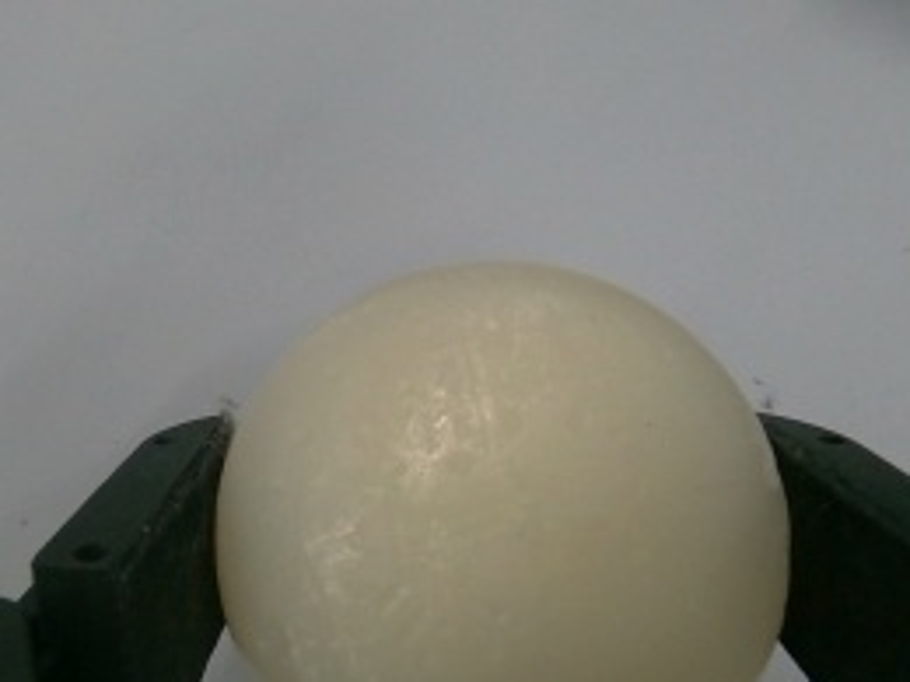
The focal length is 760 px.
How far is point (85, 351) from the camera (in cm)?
14.4
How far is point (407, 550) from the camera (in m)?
0.073
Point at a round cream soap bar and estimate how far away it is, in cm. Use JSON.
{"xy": [502, 533], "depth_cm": 7.3}
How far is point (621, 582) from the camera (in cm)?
7.3
